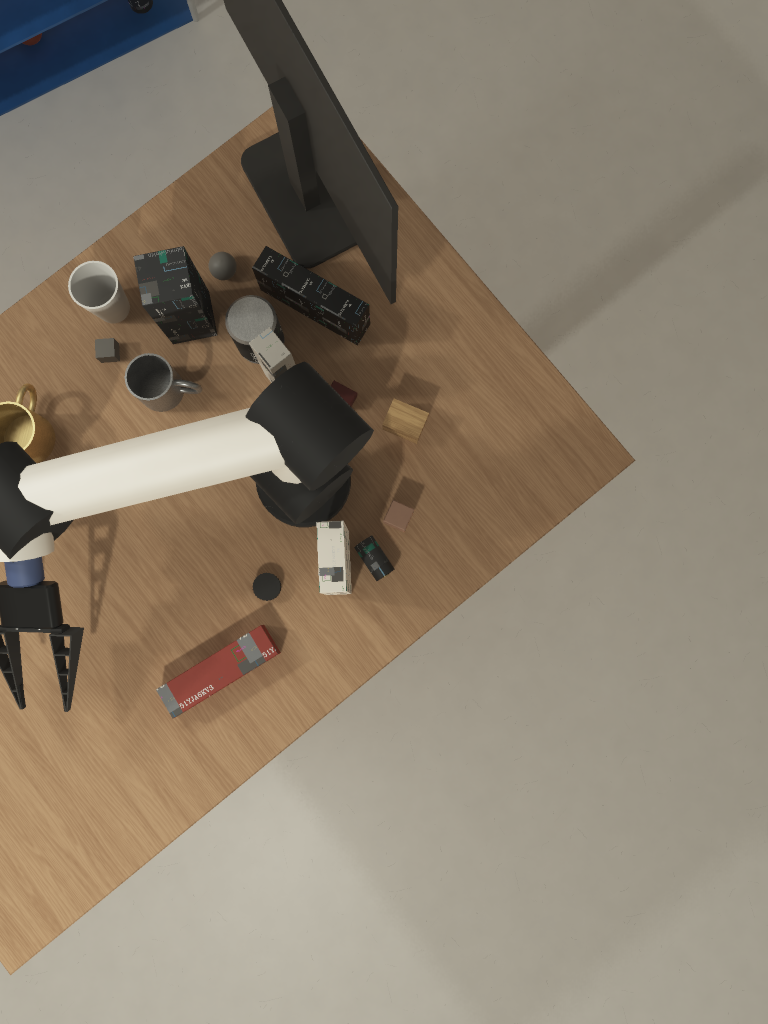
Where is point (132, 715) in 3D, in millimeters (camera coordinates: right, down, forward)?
(-373, 302, 1387)

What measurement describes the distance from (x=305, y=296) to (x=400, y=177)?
1090 millimetres

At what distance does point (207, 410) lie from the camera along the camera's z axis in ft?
4.712

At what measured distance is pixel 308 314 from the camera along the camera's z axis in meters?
1.432

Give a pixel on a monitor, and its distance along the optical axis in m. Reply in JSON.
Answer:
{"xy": [310, 148], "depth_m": 1.284}

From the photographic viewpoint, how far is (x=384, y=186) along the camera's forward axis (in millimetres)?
1016

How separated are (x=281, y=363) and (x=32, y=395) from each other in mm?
413

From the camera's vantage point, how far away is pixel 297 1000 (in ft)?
6.885

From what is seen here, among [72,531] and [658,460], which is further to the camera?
[658,460]

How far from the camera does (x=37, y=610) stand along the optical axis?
1.237 meters

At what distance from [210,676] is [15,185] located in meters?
1.558

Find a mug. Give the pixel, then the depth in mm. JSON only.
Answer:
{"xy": [155, 380], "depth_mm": 1437}

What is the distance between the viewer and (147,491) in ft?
3.813

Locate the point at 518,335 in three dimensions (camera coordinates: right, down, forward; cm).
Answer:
(20.8, -27.3, 144.7)

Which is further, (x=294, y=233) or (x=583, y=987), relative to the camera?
(x=583, y=987)

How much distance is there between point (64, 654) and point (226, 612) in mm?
250

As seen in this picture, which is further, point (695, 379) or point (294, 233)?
point (695, 379)

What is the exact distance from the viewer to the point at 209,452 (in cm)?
113.0

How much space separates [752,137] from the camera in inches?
91.02
